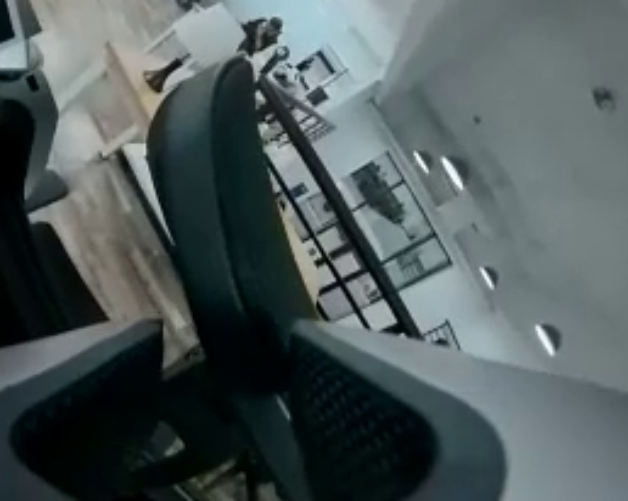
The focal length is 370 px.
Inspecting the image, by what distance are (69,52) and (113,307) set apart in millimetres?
1780

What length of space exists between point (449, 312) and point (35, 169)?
8116 millimetres

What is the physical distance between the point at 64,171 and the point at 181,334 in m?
1.048

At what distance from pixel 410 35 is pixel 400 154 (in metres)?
3.666

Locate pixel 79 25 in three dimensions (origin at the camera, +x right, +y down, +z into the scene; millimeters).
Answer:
(-1795, -1660, 2060)

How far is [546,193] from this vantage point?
5.193 metres

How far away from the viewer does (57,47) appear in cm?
175.8

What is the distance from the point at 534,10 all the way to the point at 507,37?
2.196ft

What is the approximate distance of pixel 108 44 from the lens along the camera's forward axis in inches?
35.55

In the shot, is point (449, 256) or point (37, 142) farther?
point (449, 256)

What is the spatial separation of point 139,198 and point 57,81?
917mm

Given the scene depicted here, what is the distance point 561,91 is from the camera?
11.173ft

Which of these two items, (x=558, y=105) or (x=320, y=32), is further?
(x=320, y=32)

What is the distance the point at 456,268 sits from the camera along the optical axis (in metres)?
7.421

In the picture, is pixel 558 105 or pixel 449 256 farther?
pixel 449 256

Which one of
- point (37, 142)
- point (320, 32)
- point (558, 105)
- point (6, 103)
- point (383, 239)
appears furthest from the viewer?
point (383, 239)

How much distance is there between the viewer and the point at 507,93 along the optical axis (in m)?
4.377

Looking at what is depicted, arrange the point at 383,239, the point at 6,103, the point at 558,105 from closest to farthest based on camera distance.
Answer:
the point at 6,103 → the point at 558,105 → the point at 383,239

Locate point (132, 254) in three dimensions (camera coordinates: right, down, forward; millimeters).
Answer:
(-927, 57, 1790)

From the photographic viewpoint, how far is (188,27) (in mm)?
920

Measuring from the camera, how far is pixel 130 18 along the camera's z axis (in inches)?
115.59

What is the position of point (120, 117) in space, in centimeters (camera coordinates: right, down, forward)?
(-128.9, -84.0, 210.4)

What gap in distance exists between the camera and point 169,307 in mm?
1906
